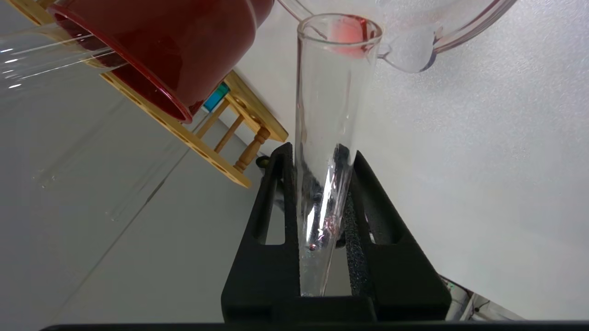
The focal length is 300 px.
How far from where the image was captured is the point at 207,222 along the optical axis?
1.991 ft

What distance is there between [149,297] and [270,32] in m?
0.55

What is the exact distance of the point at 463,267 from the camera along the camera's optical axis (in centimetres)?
42.2

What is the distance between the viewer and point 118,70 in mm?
185

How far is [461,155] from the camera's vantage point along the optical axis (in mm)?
201

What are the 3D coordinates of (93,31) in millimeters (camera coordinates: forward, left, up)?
(119, 80, 54)

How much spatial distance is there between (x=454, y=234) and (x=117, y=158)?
48.6 cm

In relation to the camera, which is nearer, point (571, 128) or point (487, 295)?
point (571, 128)

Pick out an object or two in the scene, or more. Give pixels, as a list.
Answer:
- clear container (413, 46)

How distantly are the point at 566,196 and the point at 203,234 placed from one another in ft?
1.86

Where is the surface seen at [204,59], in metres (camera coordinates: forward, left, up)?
(0.147, 0.043, 0.051)

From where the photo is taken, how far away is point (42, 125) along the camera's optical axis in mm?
394

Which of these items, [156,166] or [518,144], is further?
[156,166]

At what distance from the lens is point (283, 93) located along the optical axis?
11.27 inches

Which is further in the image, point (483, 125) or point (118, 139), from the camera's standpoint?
point (118, 139)

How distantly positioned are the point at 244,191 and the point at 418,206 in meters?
0.41

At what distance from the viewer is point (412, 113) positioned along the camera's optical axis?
0.638 feet

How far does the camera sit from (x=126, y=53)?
122 mm
